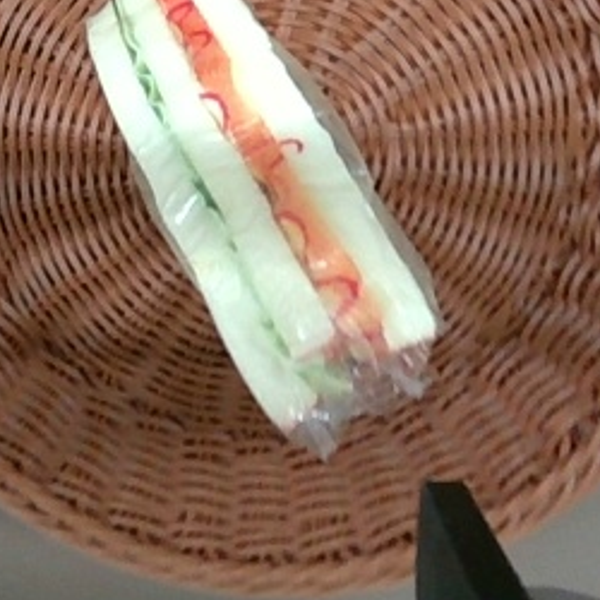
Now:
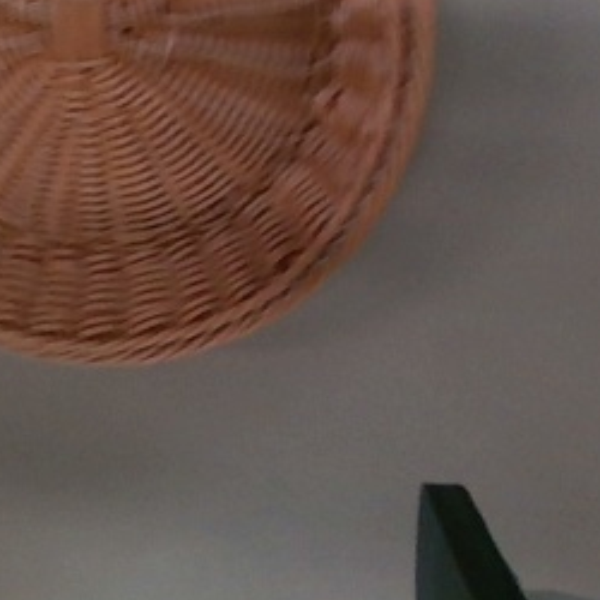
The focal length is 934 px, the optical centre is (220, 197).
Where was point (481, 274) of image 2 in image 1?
out of view
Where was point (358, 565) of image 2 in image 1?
out of view
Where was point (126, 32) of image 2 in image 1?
hidden
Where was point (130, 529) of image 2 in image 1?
out of view
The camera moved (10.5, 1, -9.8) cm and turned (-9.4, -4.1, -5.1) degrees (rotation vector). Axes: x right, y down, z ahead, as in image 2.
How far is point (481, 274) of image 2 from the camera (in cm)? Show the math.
Same point in image 1: out of view, so can't triangulate
Estimated depth ≈ 44.5 cm
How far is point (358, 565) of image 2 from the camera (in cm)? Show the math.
Same point in image 1: out of view, so can't triangulate
Estimated depth ≈ 51.6 cm
